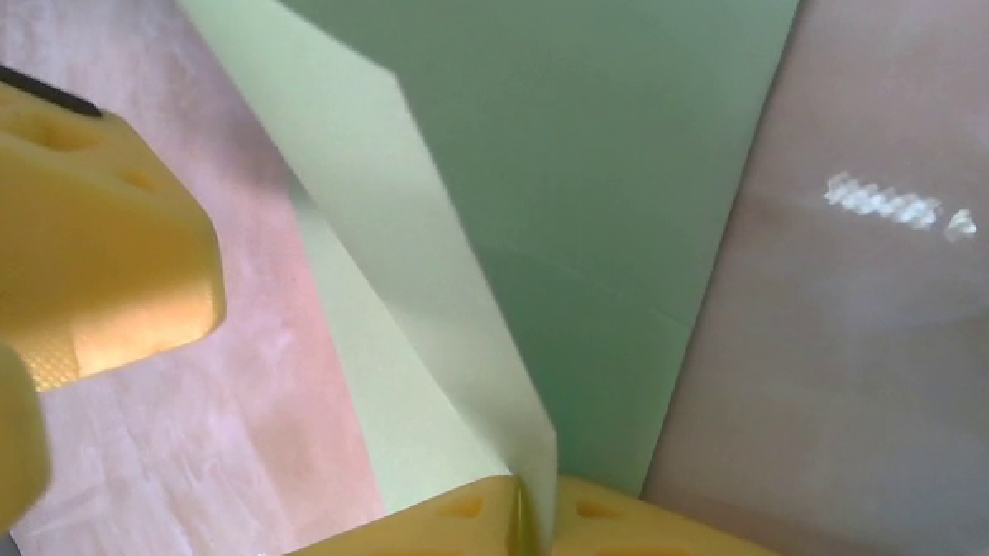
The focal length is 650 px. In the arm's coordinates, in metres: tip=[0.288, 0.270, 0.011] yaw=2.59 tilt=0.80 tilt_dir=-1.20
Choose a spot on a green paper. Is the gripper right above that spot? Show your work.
Green paper: at (579, 17)
Spot straight below the gripper: (547, 499)
Error right in the image ≈ 0.008 m
Error up in the image ≈ 0.069 m
Image right, in the arm's axes = (cos(yaw), sin(yaw)) = (cos(2.59), sin(2.59)) = (-0.852, 0.524)
Image up, in the arm's axes = (-sin(yaw), cos(yaw)) = (-0.524, -0.852)
Move = error right · image right + error up · image up = 0.008 · (-0.852, 0.524) + 0.069 · (-0.524, -0.852) = (-0.043, -0.055) m
Target = tip + move = (0.288, 0.270) + (-0.043, -0.055) = (0.245, 0.215) m
Length of the move = √((-0.043)² + (-0.055)²) = 0.070 m
Lined up (within 0.02 m)? 0.070 ≥ 0.02, so no
